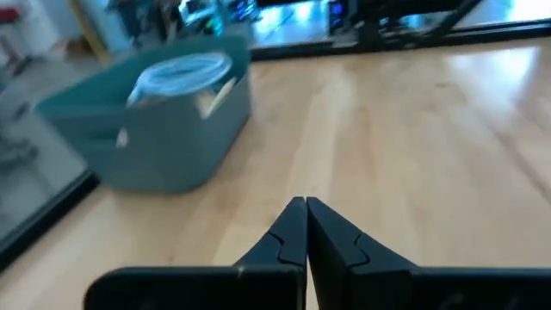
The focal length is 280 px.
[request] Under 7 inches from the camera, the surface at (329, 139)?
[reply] No.
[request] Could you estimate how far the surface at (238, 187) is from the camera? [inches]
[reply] 12.3
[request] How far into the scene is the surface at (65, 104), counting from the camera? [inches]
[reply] 13.0
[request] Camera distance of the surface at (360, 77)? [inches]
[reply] 20.0
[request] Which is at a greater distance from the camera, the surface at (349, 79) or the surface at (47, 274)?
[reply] surface at (349, 79)
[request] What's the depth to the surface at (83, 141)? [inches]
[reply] 11.3
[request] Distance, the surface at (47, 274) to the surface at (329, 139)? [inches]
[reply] 12.8
